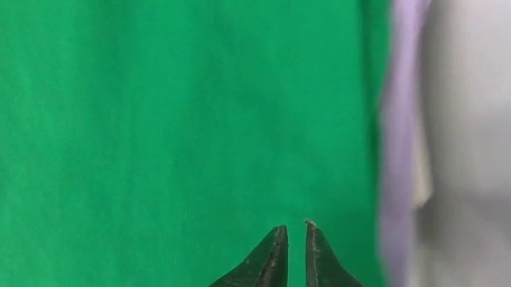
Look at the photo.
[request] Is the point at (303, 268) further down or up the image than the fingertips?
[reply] Down
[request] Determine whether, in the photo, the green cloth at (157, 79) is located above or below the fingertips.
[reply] Above
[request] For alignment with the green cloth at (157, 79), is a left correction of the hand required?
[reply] Yep
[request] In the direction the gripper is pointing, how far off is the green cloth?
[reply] 3.2 in
